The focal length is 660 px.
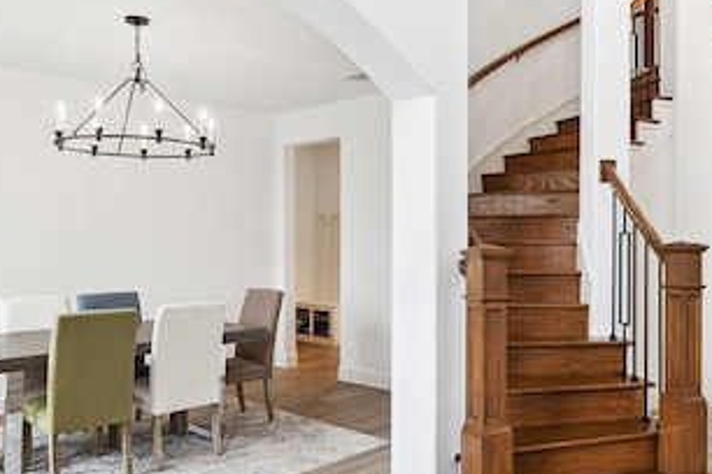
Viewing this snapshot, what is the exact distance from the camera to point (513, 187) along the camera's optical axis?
4815mm

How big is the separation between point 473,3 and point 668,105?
170 centimetres

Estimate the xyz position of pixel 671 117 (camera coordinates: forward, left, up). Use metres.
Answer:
(4.92, -2.39, 0.92)

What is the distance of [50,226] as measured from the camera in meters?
5.53

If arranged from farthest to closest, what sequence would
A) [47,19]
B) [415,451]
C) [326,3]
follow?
[47,19] → [415,451] → [326,3]

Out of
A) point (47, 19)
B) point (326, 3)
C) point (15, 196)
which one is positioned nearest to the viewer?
point (326, 3)

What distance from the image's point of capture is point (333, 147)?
8.68 meters

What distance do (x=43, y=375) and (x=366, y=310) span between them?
110 inches

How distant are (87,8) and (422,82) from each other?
2296 millimetres

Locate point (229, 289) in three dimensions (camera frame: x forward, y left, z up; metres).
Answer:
(6.82, 1.28, -0.52)

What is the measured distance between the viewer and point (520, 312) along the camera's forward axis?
12.2 ft

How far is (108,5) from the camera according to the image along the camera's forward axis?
3.81m

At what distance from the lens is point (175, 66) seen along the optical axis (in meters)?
5.18

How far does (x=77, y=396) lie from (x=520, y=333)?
7.85 ft

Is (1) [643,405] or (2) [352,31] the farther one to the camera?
(1) [643,405]

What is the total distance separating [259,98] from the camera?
634 centimetres

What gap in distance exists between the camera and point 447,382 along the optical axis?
287 centimetres

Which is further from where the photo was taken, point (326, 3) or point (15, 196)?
point (15, 196)

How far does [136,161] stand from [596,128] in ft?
13.4

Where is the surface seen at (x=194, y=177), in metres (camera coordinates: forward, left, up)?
(6.52, 1.58, 0.59)

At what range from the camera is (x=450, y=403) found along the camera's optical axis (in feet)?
9.52

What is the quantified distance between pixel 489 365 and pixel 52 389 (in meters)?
2.22

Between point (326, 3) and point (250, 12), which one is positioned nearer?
point (326, 3)
